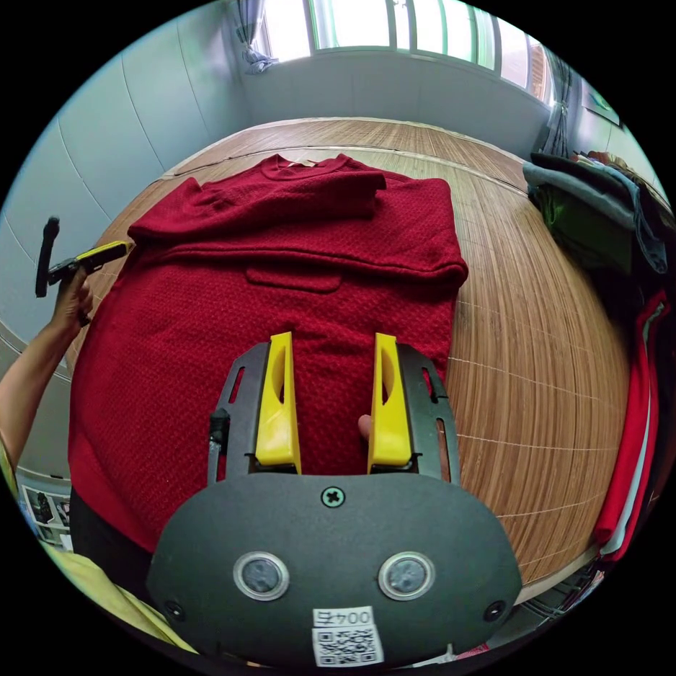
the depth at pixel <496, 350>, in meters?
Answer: About 0.191m.
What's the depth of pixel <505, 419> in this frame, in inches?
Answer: Maybe 6.2in.
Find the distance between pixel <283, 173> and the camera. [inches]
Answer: Roughly 14.2in from the viewpoint.
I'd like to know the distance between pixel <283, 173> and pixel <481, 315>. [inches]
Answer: About 18.7in apart.
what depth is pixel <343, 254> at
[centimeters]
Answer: That's 22.8cm.
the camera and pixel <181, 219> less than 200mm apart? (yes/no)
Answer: no
